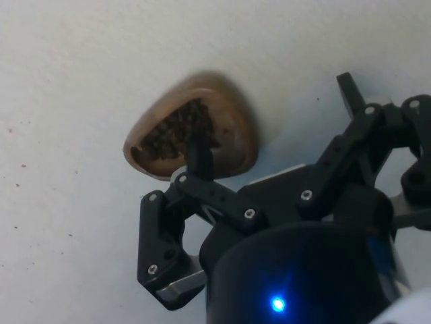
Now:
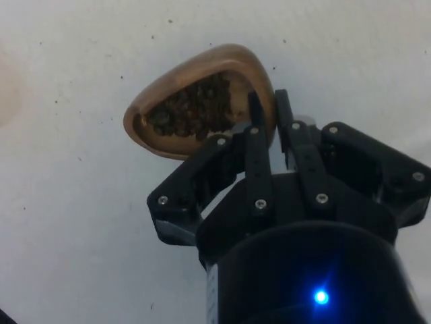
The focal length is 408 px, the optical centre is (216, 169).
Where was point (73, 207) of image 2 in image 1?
out of view
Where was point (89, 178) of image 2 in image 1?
[49, 314]
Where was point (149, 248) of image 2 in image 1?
out of view
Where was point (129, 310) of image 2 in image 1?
out of view
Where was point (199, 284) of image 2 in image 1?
out of view
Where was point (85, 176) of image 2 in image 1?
[45, 313]
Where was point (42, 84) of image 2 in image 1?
out of view
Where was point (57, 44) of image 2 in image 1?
out of view
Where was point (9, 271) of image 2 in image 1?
out of view
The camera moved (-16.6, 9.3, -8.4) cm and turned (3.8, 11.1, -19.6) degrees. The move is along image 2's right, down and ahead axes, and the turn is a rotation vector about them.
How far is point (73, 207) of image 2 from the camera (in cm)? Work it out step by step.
In image 1: out of view, so can't triangulate
Depth ≈ 51.3 cm
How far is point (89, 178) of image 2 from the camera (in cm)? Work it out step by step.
In image 1: (49, 314)
Lens distortion: small
Without the rotation = (49, 314) rotated by (-3.8, -11.1, 19.6) degrees = (-109, 275)
Disparity in x = -109 − 89 = -198 px
Pixels from centre = -109 − 216 = -325 px
Depth = (focal length × move right − pixels from centre × move ahead) / disparity = (408 × (-16.6) − (-325) × (-8.4)) / (-198) = (-6772.8 − 2730) / (-198) = -9502.8 / (-198) = 48.0 cm
